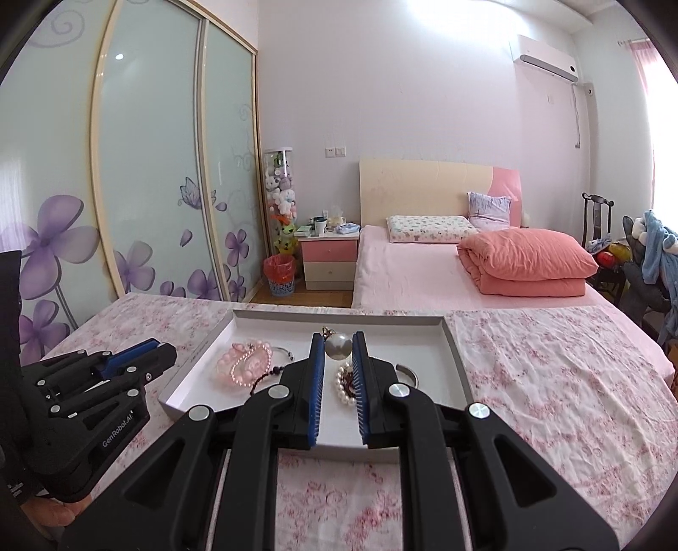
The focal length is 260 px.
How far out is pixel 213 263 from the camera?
5.086 feet

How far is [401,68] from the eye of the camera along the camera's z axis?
1640 mm

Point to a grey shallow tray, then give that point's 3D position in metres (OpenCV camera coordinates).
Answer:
(453, 348), at (0.139, 0.089, 0.288)

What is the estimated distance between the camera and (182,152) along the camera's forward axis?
1145mm

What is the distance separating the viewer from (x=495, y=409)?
21.8 cm

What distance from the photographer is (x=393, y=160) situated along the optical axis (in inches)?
76.44

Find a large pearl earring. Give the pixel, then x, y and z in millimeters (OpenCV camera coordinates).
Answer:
(339, 345), at (0, 33, 121)

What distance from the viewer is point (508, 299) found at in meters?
0.99

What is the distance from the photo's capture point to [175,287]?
3.904ft

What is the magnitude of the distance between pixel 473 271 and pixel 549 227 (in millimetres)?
1680

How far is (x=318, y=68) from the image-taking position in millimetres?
1721

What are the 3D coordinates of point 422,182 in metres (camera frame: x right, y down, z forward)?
(0.677, -0.754, 1.956)

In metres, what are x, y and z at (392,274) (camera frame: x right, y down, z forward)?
(0.267, -0.005, 1.292)

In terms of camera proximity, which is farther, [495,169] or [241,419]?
[495,169]

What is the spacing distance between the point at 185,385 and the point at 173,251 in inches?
46.17

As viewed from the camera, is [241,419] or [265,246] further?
[265,246]

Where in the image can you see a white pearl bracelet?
(345,392)

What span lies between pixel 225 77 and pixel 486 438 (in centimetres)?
215.1

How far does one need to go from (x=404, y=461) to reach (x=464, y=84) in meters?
2.53

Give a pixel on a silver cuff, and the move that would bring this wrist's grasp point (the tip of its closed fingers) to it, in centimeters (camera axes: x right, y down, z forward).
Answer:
(408, 373), offset (8.0, 7.8, 15.4)

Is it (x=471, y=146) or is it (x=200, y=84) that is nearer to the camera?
(x=200, y=84)
